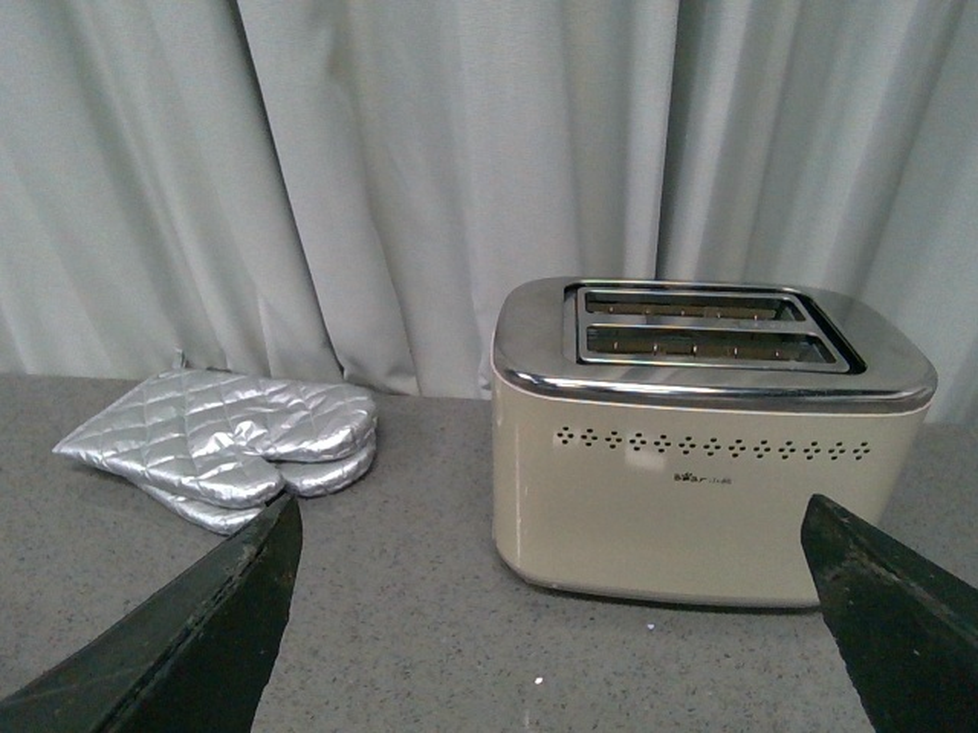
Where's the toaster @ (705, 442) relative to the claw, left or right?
That's right.

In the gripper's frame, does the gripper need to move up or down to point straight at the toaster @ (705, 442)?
It's down in the gripper's frame.

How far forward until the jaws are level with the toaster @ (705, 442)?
7.5 in in the pointing direction.

